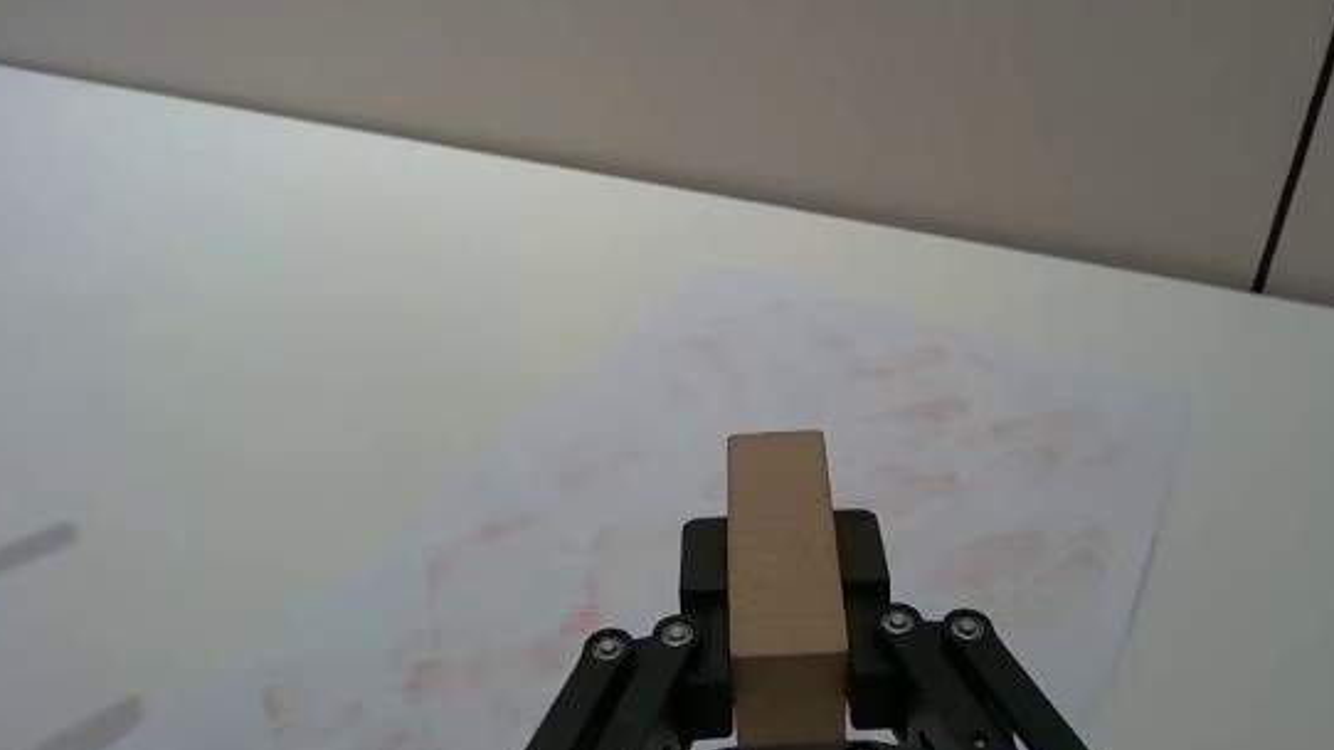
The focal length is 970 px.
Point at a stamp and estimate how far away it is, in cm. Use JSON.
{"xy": [782, 561], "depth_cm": 15.8}
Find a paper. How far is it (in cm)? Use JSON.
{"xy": [955, 418], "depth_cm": 35.1}
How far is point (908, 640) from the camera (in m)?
0.144
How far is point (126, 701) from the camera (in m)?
0.248
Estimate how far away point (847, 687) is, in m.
0.148
